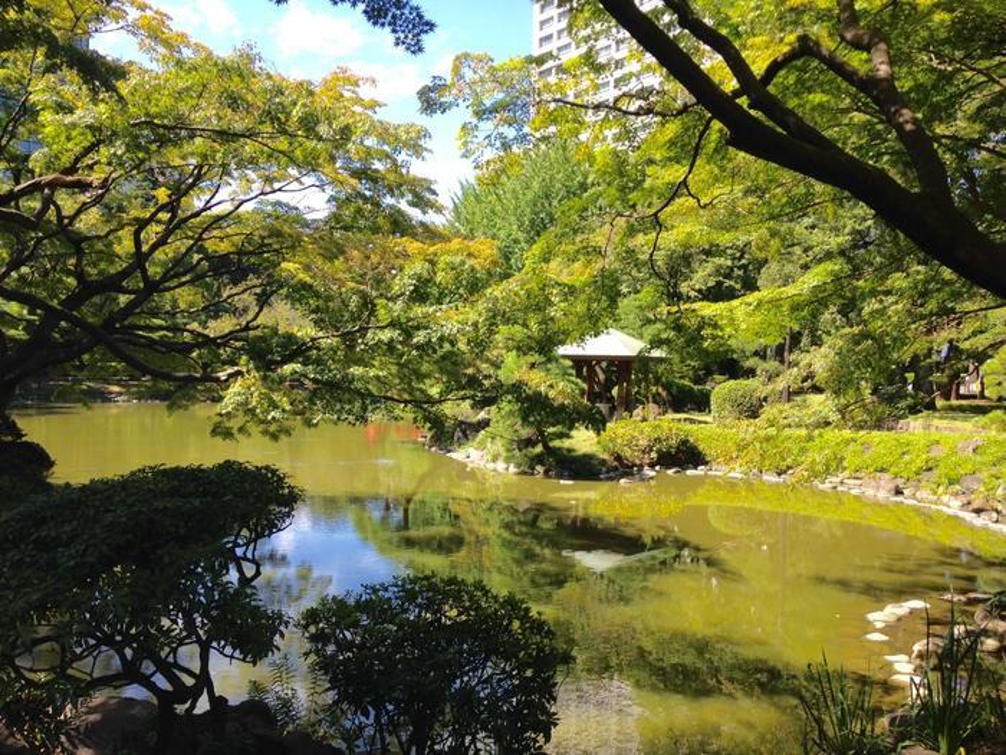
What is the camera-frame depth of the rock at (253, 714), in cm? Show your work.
Opposite edges: (231, 714), (275, 714)
Physical span parallel to the image plane ≈ 25.7 cm
Span in pixels = 275 − 231 = 44 px
Focal length ≈ 680 px
Distance from the camera = focal length × physical span / span in pixels = 680 × 25.7 / 44 = 397.2 cm
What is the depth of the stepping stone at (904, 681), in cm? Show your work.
Opposite edges: (889, 678), (919, 682)
Physical span parallel to the image plane ≈ 22.8 cm
Span in pixels = √((919 − 889)² + (682 − 678)²) = 30 px
Distance from the camera = focal length × physical span / span in pixels = 680 × 22.8 / 30 = 516.8 cm
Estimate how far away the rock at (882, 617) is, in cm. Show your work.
Opposite edges: (866, 614), (902, 614)
Physical span parallel to the image plane ≈ 34.4 cm
Span in pixels = 902 − 866 = 36 px
Distance from the camera = focal length × physical span / span in pixels = 680 × 34.4 / 36 = 649.8 cm
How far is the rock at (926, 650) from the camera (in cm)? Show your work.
Opposite edges: (911, 654), (945, 641)
Physical span parallel to the image plane ≈ 29.9 cm
Span in pixels = √((945 − 911)² + (654 − 641)²) = 36 px
Distance from the camera = focal length × physical span / span in pixels = 680 × 29.9 / 36 = 564.8 cm
